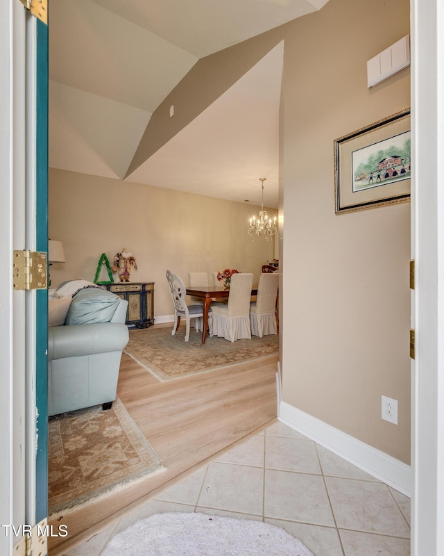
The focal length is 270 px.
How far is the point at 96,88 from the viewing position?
370 centimetres

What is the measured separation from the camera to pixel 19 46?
73cm

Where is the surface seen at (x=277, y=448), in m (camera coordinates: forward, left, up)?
(1.59, -0.33, -1.01)

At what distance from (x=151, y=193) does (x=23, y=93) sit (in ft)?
16.3

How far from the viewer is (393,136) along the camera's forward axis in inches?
51.2

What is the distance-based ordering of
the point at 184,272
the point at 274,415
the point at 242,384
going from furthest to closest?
the point at 184,272, the point at 242,384, the point at 274,415

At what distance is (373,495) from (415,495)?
83 centimetres

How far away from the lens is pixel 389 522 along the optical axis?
1112 millimetres

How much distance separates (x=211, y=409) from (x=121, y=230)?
4.09m

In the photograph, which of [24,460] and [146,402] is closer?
[24,460]

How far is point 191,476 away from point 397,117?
6.67ft

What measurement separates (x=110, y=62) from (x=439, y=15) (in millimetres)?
3858

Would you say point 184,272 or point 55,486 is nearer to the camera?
point 55,486

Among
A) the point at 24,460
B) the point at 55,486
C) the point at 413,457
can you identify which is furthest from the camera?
the point at 55,486

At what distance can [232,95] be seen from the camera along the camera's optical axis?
2646 mm

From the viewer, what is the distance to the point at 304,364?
1.76 metres

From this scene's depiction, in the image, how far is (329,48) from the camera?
5.27 feet

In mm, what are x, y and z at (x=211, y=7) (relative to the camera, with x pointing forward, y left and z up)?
(2230, 90, 2247)

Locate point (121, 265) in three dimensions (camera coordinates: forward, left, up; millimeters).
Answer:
(5062, 1897, 230)

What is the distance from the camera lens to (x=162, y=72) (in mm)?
3426

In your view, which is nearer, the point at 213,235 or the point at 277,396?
the point at 277,396

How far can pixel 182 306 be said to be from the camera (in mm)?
3973

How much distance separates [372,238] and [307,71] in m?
1.22
